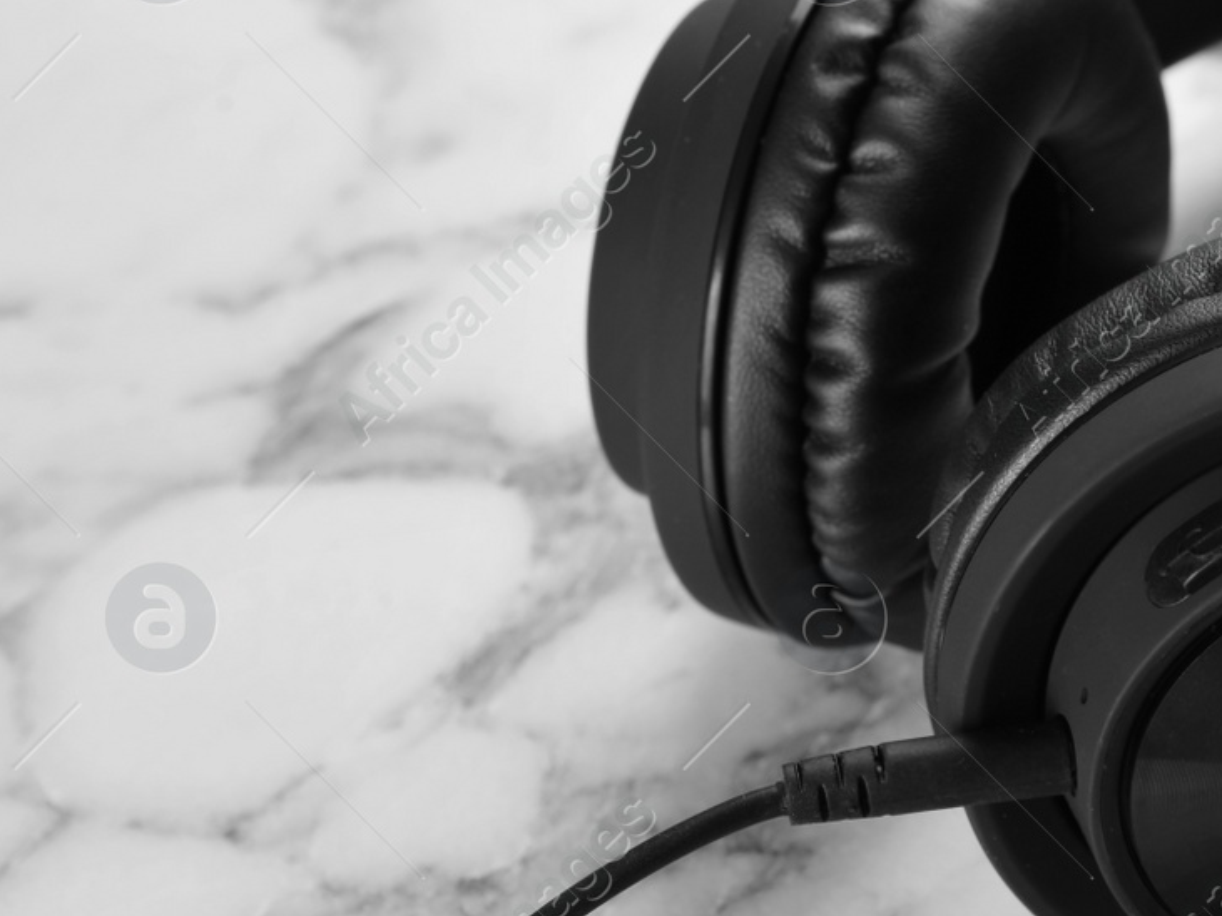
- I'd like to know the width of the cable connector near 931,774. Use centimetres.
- 0.7 centimetres
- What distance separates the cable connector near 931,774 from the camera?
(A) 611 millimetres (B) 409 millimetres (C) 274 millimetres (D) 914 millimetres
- B
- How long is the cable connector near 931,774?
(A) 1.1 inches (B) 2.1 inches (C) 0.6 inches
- A
